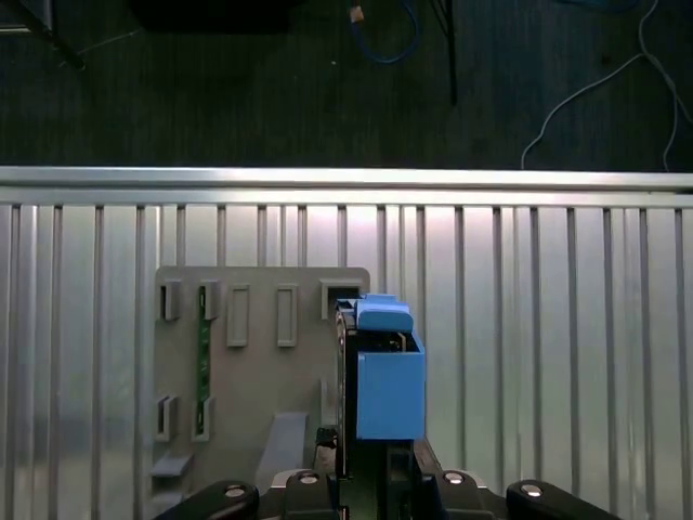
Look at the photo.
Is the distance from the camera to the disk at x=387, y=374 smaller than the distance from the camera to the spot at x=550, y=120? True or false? True
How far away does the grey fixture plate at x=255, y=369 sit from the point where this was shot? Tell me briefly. Roughly 40.9 centimetres from the viewpoint.
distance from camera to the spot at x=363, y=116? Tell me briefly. The spot at x=363, y=116 sits about 126.6 centimetres away.
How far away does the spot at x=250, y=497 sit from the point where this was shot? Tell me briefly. 10.0 centimetres from the camera.
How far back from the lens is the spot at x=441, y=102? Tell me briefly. 128.0 centimetres, roughly.
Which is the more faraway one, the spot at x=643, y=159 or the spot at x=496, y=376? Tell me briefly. The spot at x=643, y=159, I'd say.
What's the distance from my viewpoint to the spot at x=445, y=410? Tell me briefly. It's roughly 42.9 centimetres from the lens.
